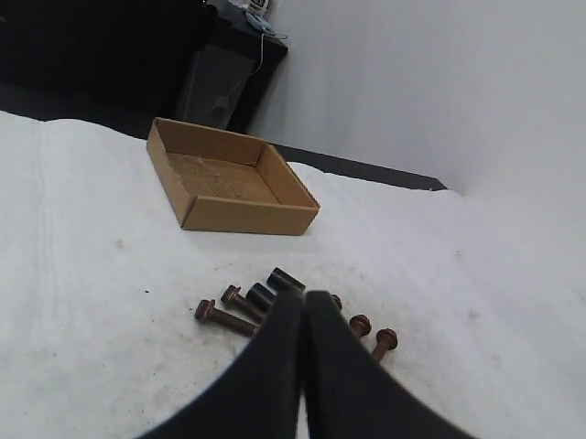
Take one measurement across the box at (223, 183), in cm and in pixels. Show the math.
True span ≈ 18.3 cm
Opposite edges: (155, 170), (317, 202)
Apparent span = √((317 − 155)² + (202 − 170)²) = 165 px
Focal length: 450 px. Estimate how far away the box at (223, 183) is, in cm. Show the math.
Distance from the camera = focal length × true span / apparent span = 450 × 18.3 / 165 = 49.9 cm
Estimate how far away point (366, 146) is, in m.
1.080
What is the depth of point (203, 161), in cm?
56.5
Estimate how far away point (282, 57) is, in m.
1.445
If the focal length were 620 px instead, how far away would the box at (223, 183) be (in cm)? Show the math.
Distance from the camera = focal length × true span / apparent span = 620 × 18.3 / 165 = 68.8 cm
